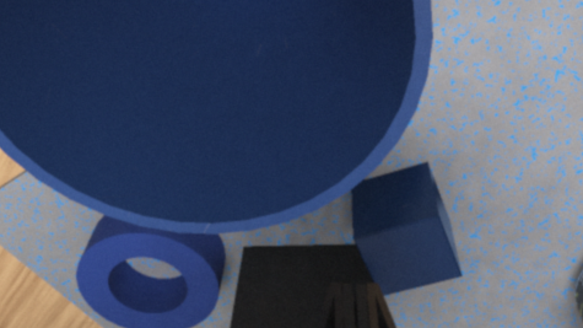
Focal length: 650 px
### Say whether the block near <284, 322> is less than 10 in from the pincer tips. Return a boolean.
True

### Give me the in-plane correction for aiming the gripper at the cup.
2.0 in to the left and 1.5 in up to line up with the cup.

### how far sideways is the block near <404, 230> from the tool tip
Probably 0.9 in to the right.

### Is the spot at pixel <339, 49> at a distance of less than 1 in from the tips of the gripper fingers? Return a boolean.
False

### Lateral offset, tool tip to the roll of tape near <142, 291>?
Looks like 3.3 in to the left.

